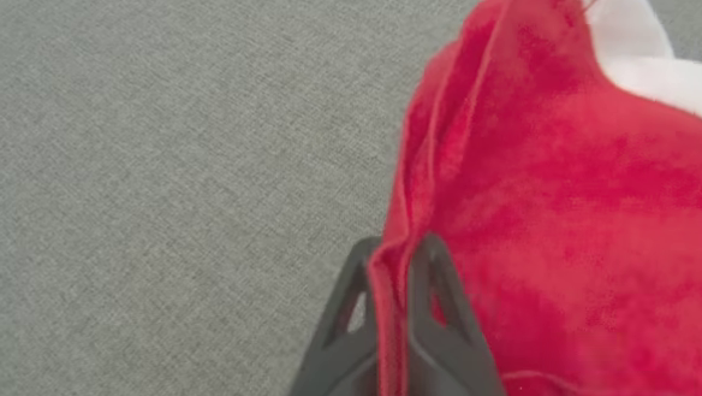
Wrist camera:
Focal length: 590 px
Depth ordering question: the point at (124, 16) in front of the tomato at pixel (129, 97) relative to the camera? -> Not visible
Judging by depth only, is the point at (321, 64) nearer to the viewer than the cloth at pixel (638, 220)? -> No
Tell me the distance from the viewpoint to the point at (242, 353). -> ~0.176 m
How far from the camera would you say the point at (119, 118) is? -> ~0.243 m
